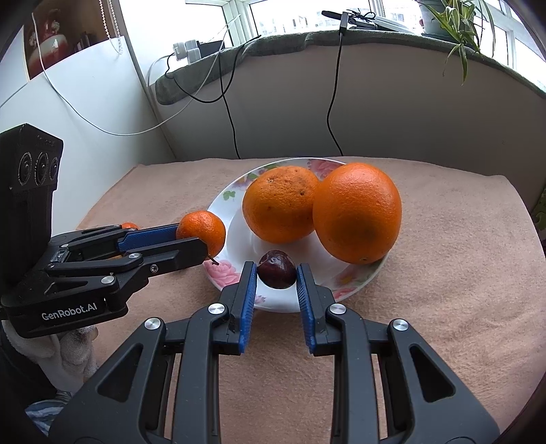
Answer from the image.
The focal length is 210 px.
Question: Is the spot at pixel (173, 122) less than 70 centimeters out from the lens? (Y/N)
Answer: Y

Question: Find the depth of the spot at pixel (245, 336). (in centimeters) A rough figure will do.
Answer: Looks like 7 centimeters.

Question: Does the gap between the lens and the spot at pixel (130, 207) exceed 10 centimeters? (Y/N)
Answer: Y

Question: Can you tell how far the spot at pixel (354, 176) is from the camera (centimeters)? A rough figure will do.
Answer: 12 centimeters, roughly.

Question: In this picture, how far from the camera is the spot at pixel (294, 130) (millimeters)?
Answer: It's roughly 419 millimeters from the lens.

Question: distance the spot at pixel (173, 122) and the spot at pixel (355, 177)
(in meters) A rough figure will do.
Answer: approx 0.56 meters

